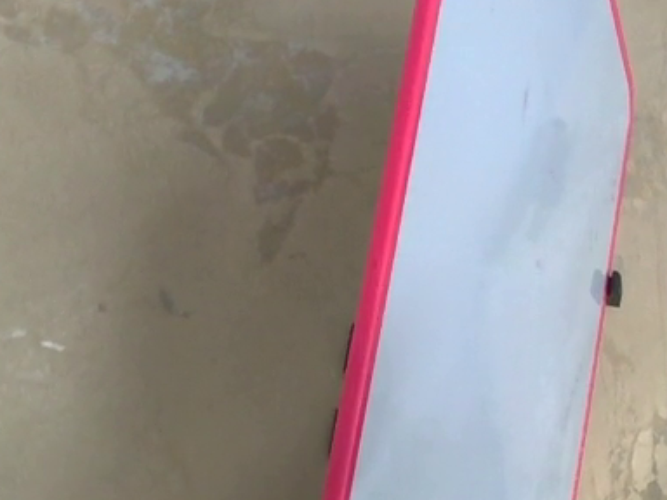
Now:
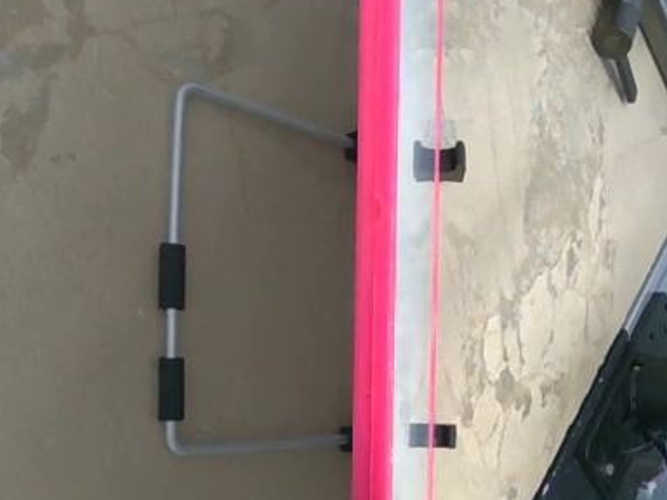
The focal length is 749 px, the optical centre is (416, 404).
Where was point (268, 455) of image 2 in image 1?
out of view
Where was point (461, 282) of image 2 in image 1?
[614, 394]
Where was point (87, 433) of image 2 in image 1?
[277, 456]
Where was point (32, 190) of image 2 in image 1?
[271, 276]
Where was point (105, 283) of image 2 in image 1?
[309, 348]
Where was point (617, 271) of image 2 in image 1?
out of view
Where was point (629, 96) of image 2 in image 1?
out of view
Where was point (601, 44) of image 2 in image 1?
out of view
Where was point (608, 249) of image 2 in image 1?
out of view
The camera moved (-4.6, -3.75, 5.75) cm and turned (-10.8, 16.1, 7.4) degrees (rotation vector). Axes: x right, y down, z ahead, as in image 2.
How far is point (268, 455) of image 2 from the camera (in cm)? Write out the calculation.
Match in image 1: out of view, so can't triangulate
Depth by eye ≈ 35.2 cm
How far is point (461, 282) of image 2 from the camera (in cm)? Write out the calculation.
Match in image 1: (614, 394)
Lens distortion: small
With the camera's turn undone = (614, 394) rotated by (10.8, -16.1, -7.4) degrees = (389, 241)
Disparity in x = 389 - 461 = -72 px
Pixels from centre = 389 - 416 = -27 px
Depth = (focal length × move right - pixels from centre × move ahead) / disparity = (749 × (-4.6) - (-27) × 5.75) / (-72) = (-3445.4 - (-155.25)) / (-72) = -3290.15 / (-72) = 45.7 cm
